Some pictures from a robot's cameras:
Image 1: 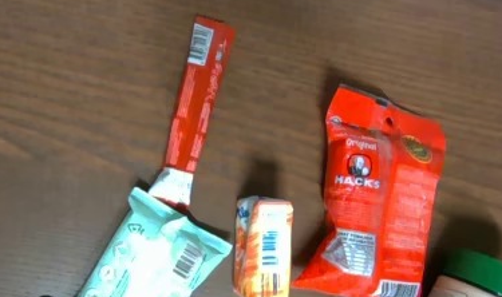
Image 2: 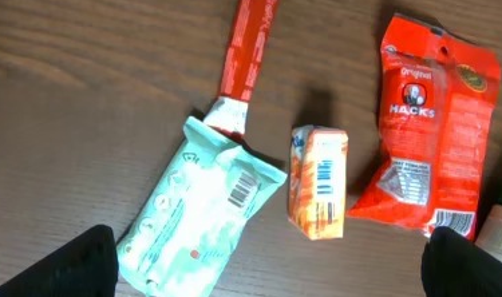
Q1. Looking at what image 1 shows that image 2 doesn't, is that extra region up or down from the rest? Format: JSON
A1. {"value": "up"}

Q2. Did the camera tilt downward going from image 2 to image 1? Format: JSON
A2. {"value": "no"}

